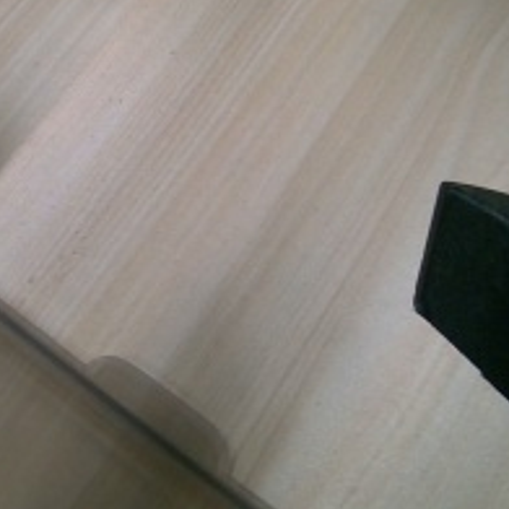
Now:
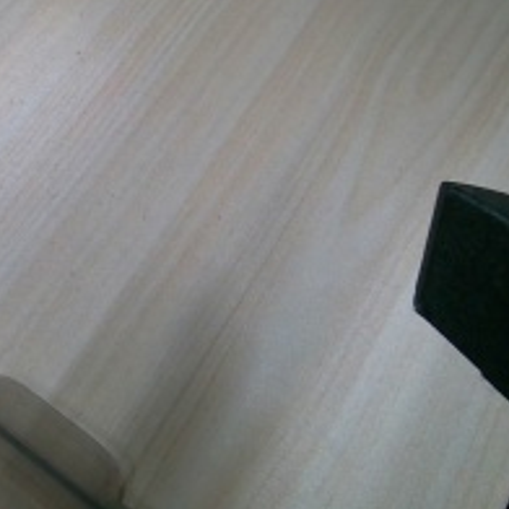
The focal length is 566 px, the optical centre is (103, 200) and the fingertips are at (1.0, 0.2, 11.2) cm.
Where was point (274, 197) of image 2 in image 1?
[369, 190]
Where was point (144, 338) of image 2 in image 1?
[247, 323]
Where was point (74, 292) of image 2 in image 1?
[177, 279]
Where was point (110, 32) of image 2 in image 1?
[202, 32]
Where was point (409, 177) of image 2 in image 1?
[507, 170]
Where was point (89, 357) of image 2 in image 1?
[195, 339]
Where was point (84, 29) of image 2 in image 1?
[177, 30]
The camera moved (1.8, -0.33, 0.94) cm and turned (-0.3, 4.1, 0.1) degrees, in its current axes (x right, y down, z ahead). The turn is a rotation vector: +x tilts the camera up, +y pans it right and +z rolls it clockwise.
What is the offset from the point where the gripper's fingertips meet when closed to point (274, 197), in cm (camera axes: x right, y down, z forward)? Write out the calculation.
Match in image 1: (369, 190)
Lens distortion: small
Without the rotation = (369, 190) rotated by (0.3, -4.1, -0.1) degrees = (321, 187)
Parallax in x = 321 - 274 = 47 px
Pixels from centre = 321 - 103 = 218 px
Depth = (focal length × move right - pixels from centre × move ahead) / parallax = (566 × 1.8 - 218 × 0.94) / 47 = (1018.8 - 204.92) / 47 = 813.88 / 47 = 17.3 cm
Right of the camera = (x - centre x) × depth / focal length = (274 - 103) × 17.3 / 566 = 5.2 cm
Down from the camera = (y - centre y) × depth / focal length = (197 - 200) × 17.3 / 566 = -0.1 cm
Offset = (right, down, depth) - fingertips = (5.2, -0.1, 17.3) - (1.0, 0.2, 11.2) = (4.2, -0.3, 6.1) cm
Between the fingers? no
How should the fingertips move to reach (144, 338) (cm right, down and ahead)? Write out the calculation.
Match in image 1: (247, 323)
Lens distortion: small
Without the rotation = (247, 323) rotated by (0.3, -4.1, -0.1) degrees = (205, 318)
Parallax in x = 205 - 144 = 61 px
Pixels from centre = 205 - 103 = 102 px
Depth = (focal length × move right - pixels from centre × move ahead) / parallax = (566 × 1.8 - 102 × 0.94) / 61 = (1018.8 - 95.88) / 61 = 922.92 / 61 = 15.1 cm
Right of the camera = (x - centre x) × depth / focal length = (144 - 103) × 15.1 / 566 = 1.1 cm
Down from the camera = (y - centre y) × depth / focal length = (338 - 200) × 15.1 / 566 = 3.7 cm
Offset = (right, down, depth) - fingertips = (1.1, 3.7, 15.1) - (1.0, 0.2, 11.2) = (0.1, 3.5, 3.9) cm
Between the fingers? no
